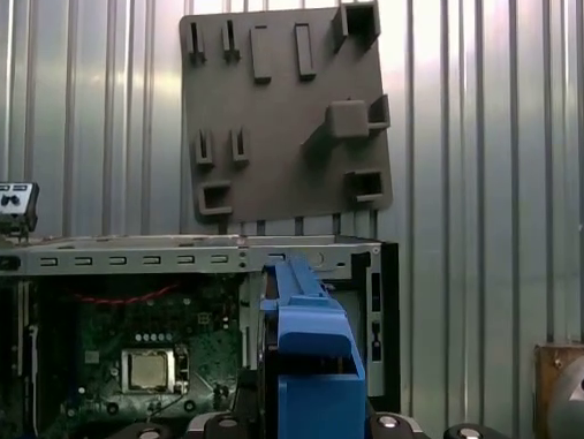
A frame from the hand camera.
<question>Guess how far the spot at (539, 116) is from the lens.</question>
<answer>about 510mm</answer>
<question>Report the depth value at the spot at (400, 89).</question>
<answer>about 493mm</answer>
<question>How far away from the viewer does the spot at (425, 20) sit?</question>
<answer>about 497mm</answer>
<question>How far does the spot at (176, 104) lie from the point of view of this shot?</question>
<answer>about 465mm</answer>
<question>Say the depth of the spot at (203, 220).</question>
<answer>about 466mm</answer>
